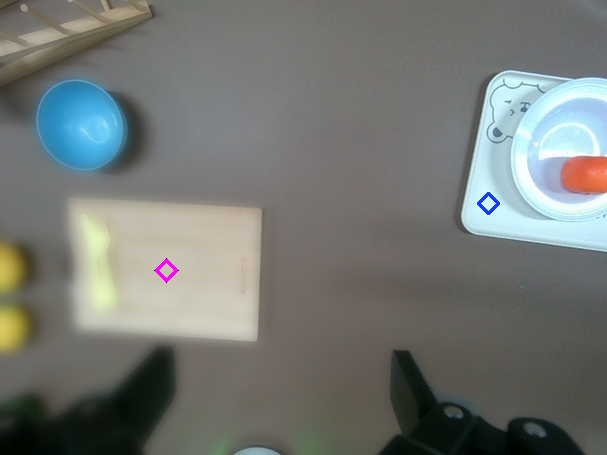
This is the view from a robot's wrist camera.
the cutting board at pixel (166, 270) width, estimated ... 32.2 centimetres
